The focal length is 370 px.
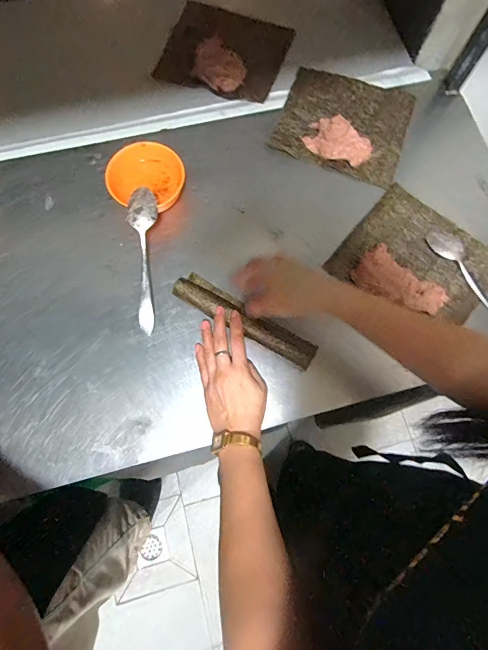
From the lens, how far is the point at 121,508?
0.780m

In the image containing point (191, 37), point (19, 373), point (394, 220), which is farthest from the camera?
point (191, 37)

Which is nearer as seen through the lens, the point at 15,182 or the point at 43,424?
the point at 43,424

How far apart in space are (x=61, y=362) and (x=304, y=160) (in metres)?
0.464

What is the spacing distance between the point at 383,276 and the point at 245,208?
223 millimetres

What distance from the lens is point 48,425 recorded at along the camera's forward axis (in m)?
0.460

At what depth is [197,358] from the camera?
48.8 cm

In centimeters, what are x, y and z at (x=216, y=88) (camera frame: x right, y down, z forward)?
(-4.6, -39.4, 61.3)

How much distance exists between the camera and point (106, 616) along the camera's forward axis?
1063 mm

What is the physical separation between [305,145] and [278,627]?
0.599 metres

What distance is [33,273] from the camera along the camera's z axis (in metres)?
0.515

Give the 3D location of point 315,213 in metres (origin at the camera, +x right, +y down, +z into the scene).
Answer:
(0.107, -0.168, 0.552)

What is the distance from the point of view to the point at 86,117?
2.017 ft

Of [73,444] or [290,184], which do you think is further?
[290,184]

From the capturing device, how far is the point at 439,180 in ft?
1.863

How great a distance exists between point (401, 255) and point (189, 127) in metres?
0.385

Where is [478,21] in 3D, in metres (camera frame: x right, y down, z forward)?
(0.367, -0.475, 0.577)

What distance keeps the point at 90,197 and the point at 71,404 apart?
12.14 inches

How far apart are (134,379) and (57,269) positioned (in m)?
0.195

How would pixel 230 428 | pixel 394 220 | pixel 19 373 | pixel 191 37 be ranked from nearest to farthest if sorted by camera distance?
pixel 230 428 → pixel 19 373 → pixel 394 220 → pixel 191 37

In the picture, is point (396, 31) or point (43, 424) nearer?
point (43, 424)

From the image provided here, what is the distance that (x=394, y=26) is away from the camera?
610mm

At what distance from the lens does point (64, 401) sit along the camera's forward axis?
0.472 metres
